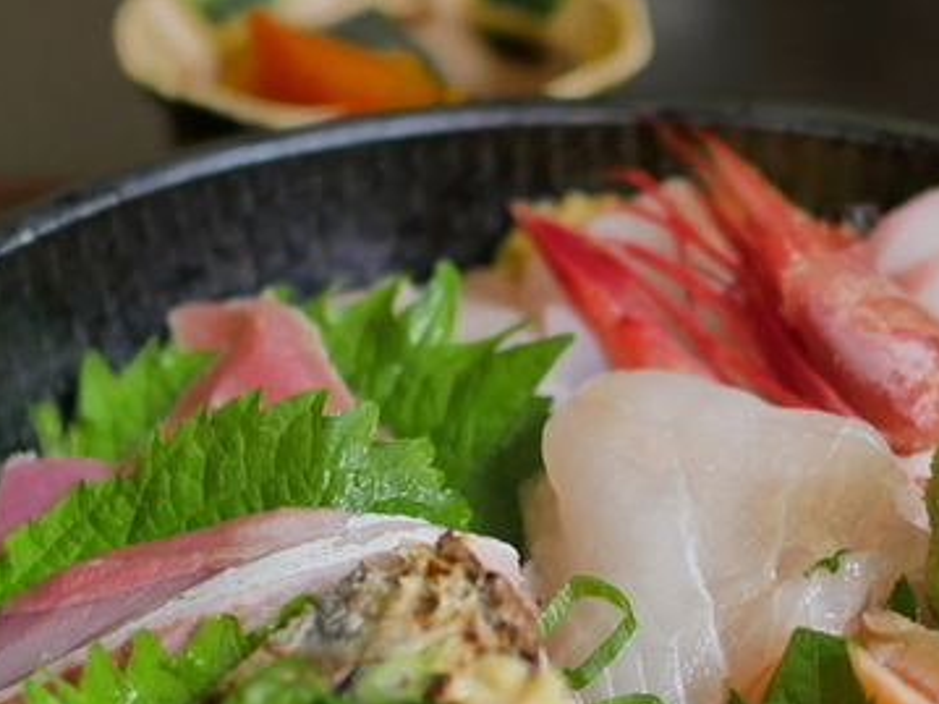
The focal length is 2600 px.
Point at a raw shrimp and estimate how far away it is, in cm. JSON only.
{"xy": [772, 307], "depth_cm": 33.1}
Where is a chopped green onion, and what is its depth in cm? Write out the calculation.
Position in the image: (610, 642)
Edge pixels: (584, 574), (595, 679)
Apparent span = √((595 - 584)² + (679 - 574)²) = 106 px
Physical span ≈ 1.1 cm
Distance = focal length × physical span / apparent span = 2600 × 1.1 / 106 = 27.0 cm
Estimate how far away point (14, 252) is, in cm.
30.6
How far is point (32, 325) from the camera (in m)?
0.313
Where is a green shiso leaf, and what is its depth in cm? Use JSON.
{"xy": [197, 495], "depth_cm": 29.5}
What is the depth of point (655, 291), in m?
0.338
